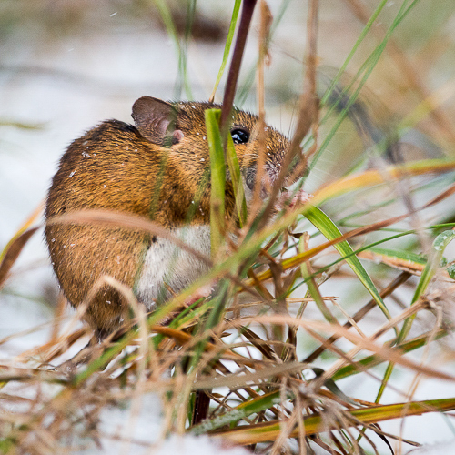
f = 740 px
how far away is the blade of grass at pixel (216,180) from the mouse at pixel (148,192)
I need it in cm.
4.2 cm
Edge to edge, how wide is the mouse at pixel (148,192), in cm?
3.6 cm
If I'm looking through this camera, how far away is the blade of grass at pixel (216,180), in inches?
4.3 in
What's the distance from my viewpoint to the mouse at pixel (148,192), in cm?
14.9 cm
